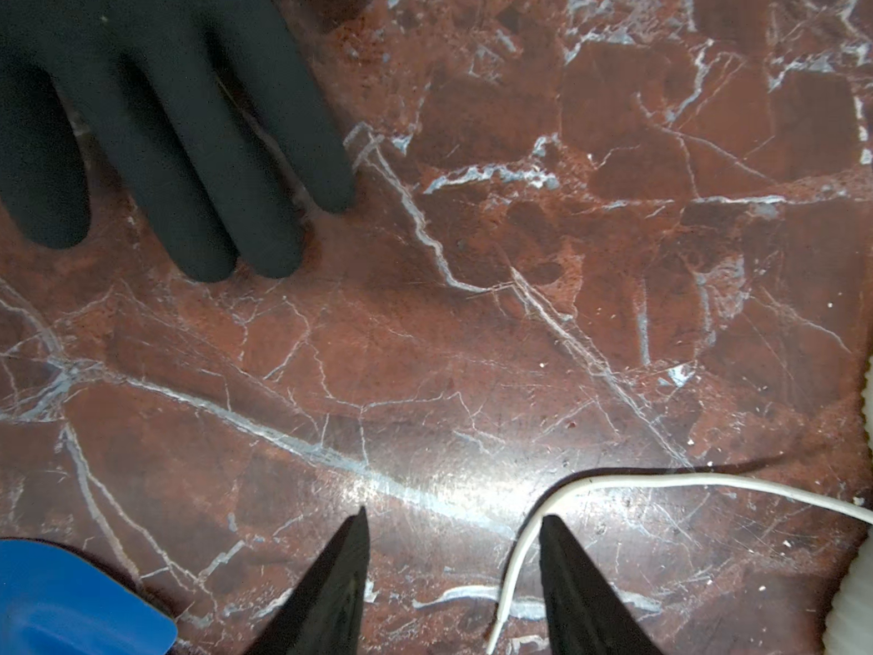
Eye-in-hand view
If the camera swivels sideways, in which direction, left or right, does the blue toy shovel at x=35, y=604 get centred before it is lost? left
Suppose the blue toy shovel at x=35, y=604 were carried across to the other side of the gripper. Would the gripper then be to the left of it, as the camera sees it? yes
